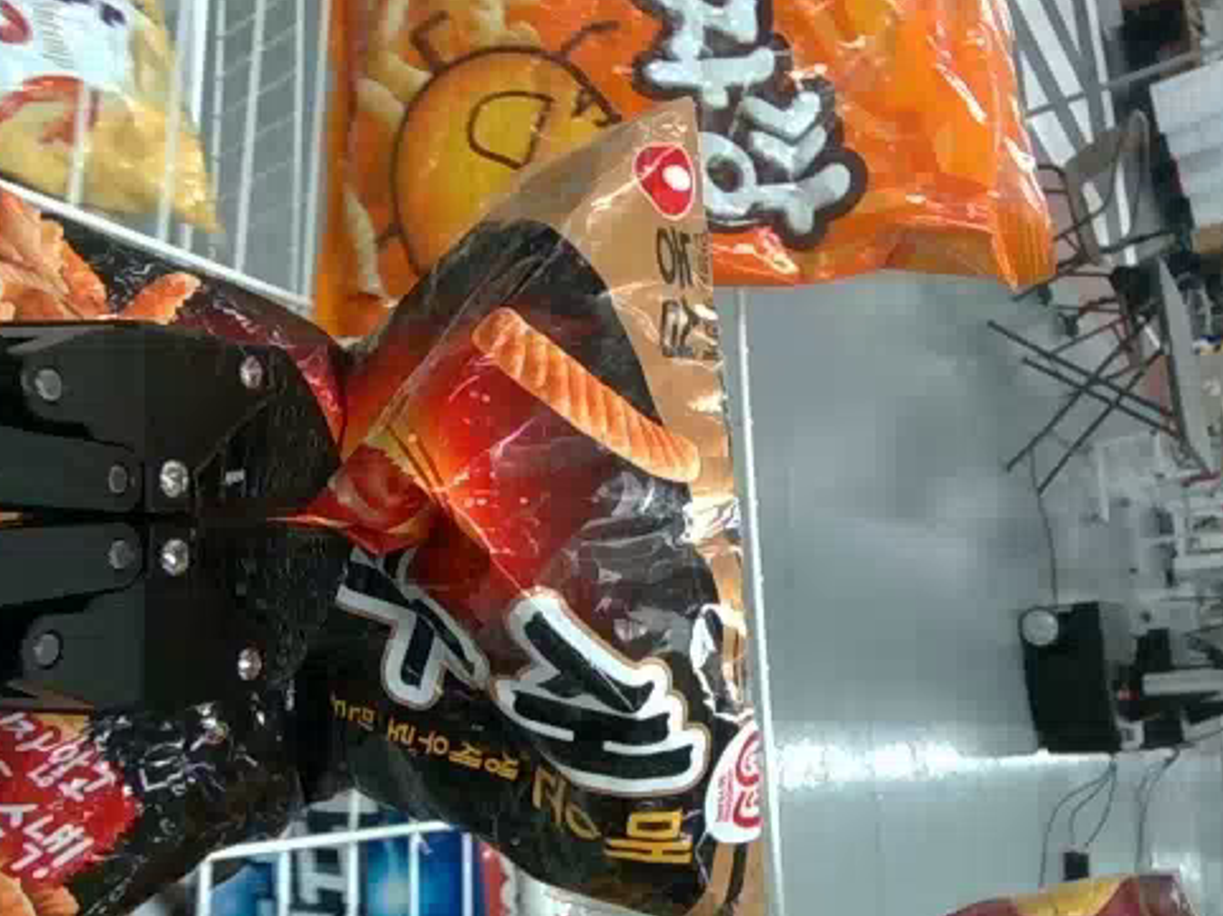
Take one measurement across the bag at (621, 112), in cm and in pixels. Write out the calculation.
Actual size ~ 21.5 cm
Endpoints: (330, 134), (1013, 84)
Size in pixels = sqrt((1013 - 330)**2 + (134 - 84)**2) = 685 px
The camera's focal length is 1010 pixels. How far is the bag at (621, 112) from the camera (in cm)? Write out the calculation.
Depth = focal length * actual size / size in pixels = 1010 * 21.5 / 685 = 31.7 cm
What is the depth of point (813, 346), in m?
3.04
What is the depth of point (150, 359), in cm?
12.5
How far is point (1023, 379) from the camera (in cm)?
448.9
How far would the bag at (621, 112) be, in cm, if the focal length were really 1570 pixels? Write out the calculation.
Depth = focal length * actual size / size in pixels = 1570 * 21.5 / 685 = 49.3 cm
